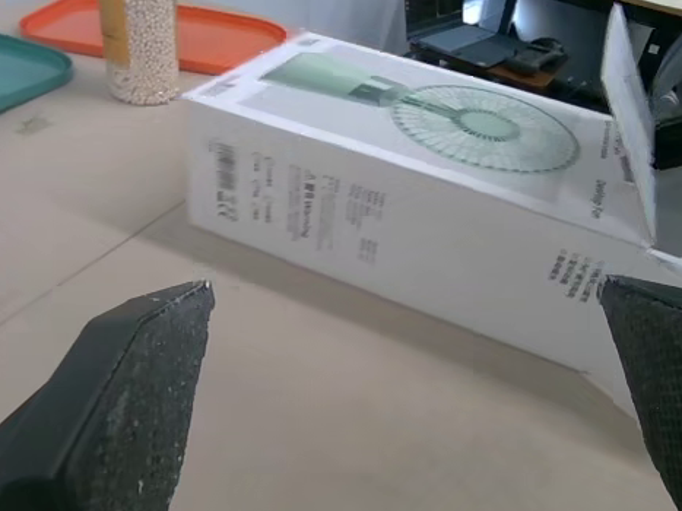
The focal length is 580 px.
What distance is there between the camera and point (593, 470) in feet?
0.786

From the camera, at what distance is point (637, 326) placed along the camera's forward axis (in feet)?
0.285

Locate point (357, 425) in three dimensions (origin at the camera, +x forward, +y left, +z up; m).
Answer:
(0.245, -0.007, -0.073)

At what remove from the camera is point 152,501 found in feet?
0.242

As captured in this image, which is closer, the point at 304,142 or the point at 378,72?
the point at 304,142

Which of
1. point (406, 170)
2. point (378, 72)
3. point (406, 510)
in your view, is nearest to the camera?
point (406, 510)

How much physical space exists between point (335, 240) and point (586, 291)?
0.131 metres

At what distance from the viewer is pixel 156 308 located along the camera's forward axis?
8.2cm

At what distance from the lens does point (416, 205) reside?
0.281 m

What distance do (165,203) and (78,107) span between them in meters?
0.157

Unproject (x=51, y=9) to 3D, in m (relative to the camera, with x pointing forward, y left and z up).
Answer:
(0.582, 0.284, 0.243)

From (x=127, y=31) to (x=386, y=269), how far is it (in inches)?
11.12

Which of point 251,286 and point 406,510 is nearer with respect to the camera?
point 406,510

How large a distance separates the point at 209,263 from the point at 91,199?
9.5cm

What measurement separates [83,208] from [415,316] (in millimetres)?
204

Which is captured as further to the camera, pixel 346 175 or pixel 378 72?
pixel 378 72

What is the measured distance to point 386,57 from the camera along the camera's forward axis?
39.7cm

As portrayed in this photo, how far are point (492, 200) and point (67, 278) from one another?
21.5 centimetres

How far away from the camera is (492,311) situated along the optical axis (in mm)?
293

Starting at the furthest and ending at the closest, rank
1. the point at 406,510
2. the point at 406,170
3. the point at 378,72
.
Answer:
the point at 378,72 > the point at 406,170 > the point at 406,510

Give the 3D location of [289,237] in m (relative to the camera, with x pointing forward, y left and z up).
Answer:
(0.321, 0.028, 0.010)

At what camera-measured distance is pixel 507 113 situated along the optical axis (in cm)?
34.8

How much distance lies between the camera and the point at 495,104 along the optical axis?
35.9 cm
